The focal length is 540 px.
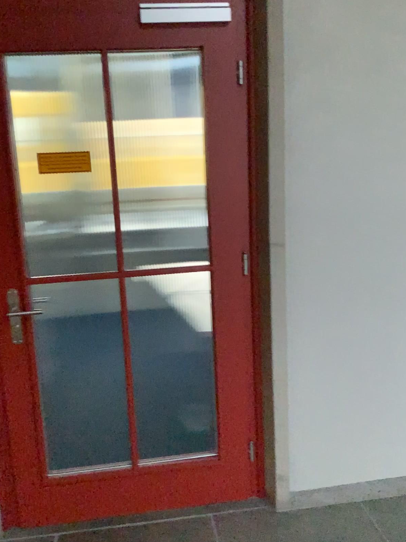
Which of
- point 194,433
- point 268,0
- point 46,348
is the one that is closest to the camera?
point 268,0

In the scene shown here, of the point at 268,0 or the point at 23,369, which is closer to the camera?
the point at 268,0

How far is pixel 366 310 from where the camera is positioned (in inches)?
94.0

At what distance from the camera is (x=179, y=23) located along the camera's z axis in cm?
207

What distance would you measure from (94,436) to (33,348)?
48cm

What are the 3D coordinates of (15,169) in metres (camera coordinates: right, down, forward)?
(-0.73, -0.39, 2.08)

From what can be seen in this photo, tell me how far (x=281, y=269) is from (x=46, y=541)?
1510mm

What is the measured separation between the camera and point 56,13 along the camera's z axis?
1.99 meters

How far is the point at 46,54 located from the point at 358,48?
1.21 metres

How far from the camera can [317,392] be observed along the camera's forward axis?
244 centimetres

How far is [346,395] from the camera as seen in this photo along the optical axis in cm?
246

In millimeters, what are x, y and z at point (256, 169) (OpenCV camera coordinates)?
(214, -408, 2180)

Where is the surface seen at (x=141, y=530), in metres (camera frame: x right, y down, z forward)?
(-0.27, 1.11, 2.37)

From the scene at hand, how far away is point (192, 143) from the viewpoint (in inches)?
85.6

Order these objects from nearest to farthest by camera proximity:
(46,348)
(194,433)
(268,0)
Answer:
(268,0), (46,348), (194,433)

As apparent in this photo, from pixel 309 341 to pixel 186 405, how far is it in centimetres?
60

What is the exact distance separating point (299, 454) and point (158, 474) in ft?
2.09

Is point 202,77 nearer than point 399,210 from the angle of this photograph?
Yes

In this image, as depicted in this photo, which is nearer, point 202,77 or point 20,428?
point 202,77

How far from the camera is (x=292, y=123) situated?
2.16 meters

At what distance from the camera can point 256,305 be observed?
2.34 m

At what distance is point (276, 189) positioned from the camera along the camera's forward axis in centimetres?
217

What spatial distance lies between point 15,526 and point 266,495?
43.8 inches
